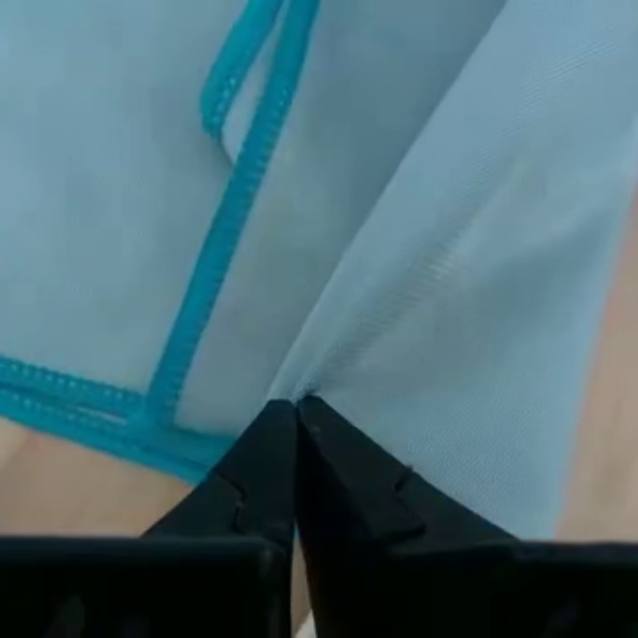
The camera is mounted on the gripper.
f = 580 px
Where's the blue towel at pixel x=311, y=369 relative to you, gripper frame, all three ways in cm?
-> right by 0.4 cm; up by 0.7 cm; forward by 1.0 cm
